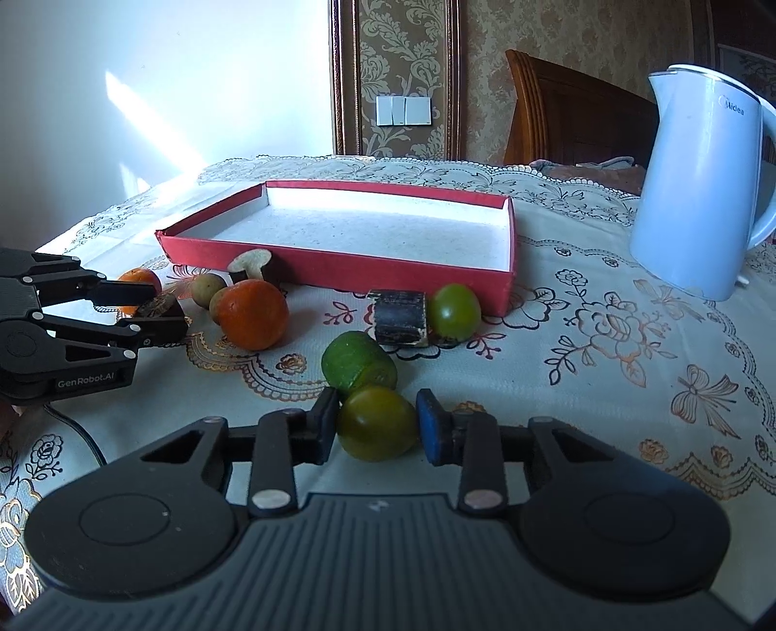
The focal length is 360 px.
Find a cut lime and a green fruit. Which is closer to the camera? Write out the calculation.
Cut lime: at (359, 364), depth ≈ 14.8 cm
Green fruit: at (377, 430), depth ≈ 12.2 cm
Comparison: 12.2 < 14.8
Closer to the camera: green fruit
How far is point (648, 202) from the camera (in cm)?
29.6
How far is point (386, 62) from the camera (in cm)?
85.3
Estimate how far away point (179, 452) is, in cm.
7.3
